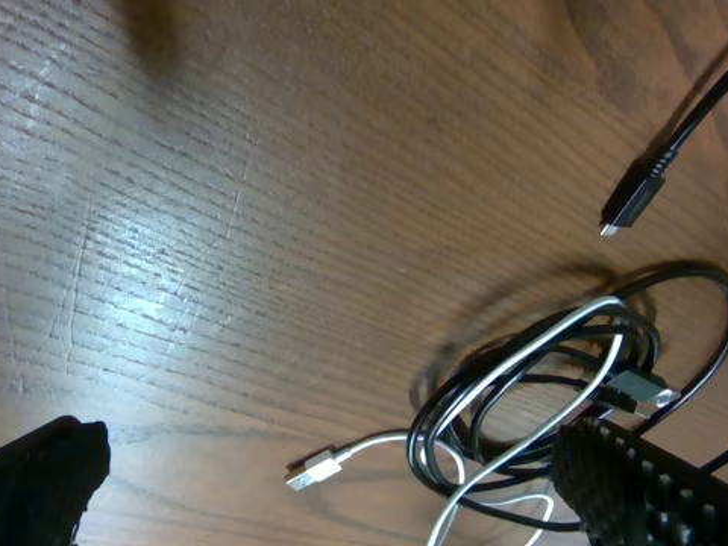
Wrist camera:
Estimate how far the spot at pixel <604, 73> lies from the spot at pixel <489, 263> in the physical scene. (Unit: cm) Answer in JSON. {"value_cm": 7.2}
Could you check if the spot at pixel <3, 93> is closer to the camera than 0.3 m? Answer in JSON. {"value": true}
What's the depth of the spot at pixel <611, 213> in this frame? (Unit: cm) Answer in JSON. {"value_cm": 18.8}
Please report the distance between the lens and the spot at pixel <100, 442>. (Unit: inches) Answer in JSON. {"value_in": 3.5}
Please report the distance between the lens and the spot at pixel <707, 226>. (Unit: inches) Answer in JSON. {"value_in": 8.2}
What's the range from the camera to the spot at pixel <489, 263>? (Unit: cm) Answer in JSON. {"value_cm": 18.9}
